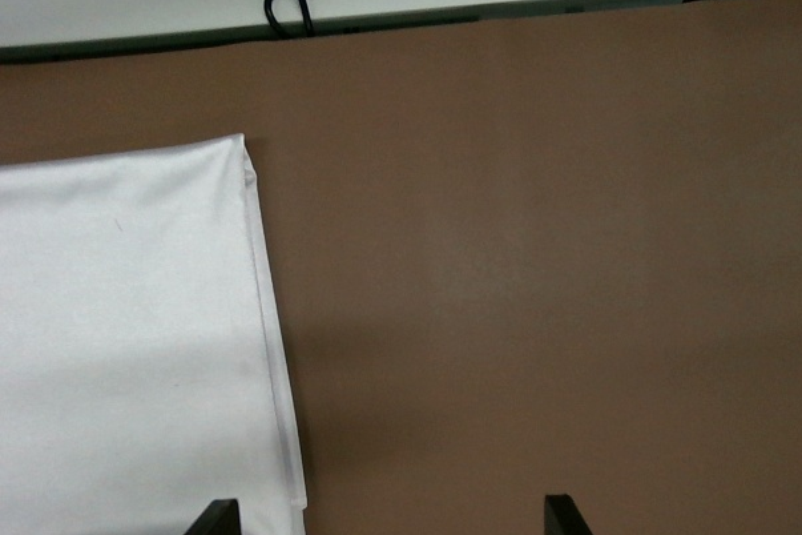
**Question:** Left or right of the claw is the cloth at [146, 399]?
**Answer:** left

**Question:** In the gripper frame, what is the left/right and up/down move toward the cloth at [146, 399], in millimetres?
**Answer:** left by 218, down by 39

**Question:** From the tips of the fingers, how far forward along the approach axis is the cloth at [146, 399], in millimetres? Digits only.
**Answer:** 255

